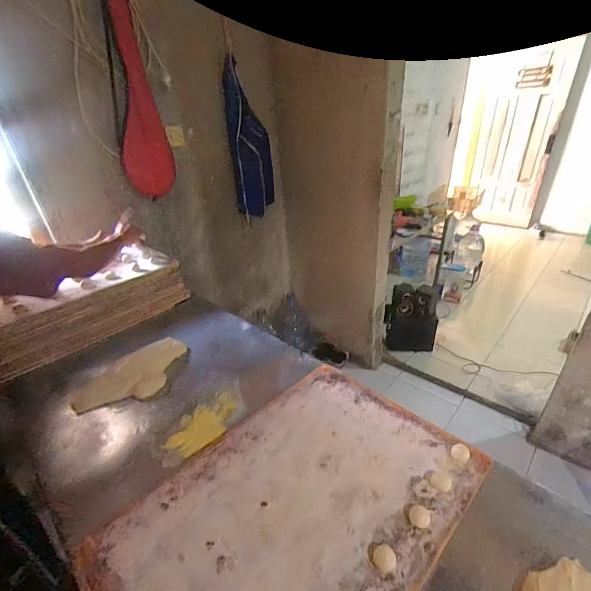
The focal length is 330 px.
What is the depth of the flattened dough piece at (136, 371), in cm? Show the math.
Edge pixels: (70, 408), (188, 349)
Real span: about 35.8 cm
Span in the image = sqrt((188 - 70)^2 + (408 - 349)^2) = 132 px
Distance = focal length * real span / span in the image = 330 * 35.8 / 132 = 89.5 cm
